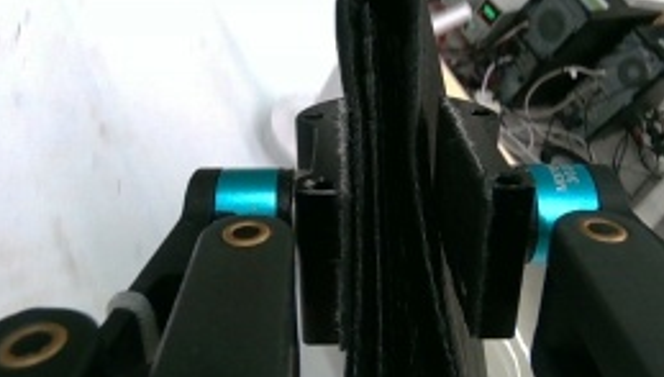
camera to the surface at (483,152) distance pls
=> 92 millimetres
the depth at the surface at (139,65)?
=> 316 millimetres
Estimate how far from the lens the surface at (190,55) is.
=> 336 millimetres
